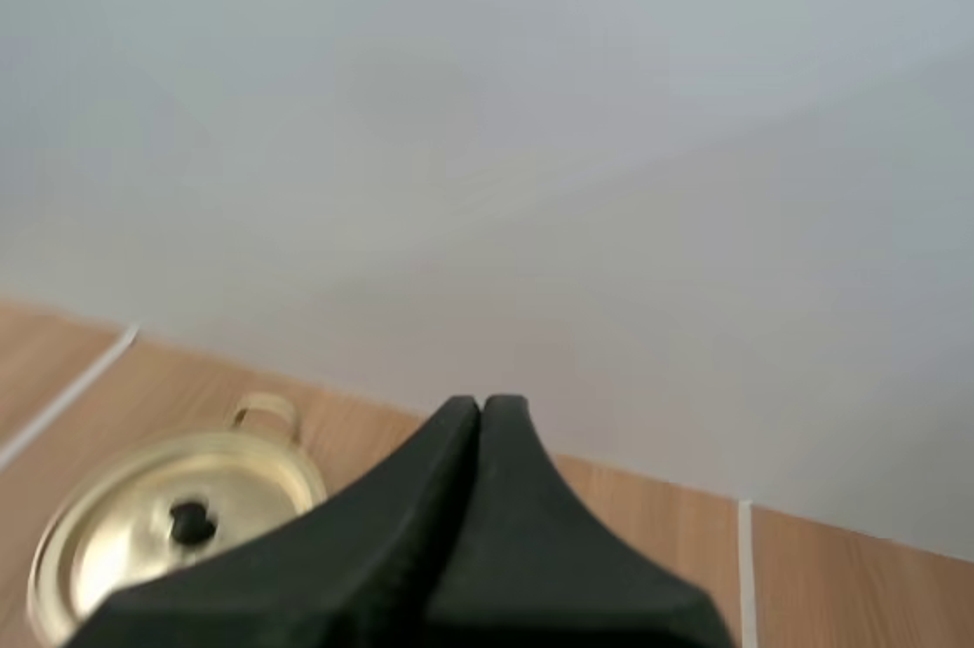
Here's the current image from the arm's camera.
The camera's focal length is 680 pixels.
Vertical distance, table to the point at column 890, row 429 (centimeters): 13
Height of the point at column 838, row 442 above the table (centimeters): 10
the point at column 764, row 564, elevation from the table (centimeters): 0
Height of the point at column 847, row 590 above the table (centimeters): 0
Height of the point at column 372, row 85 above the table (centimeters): 32
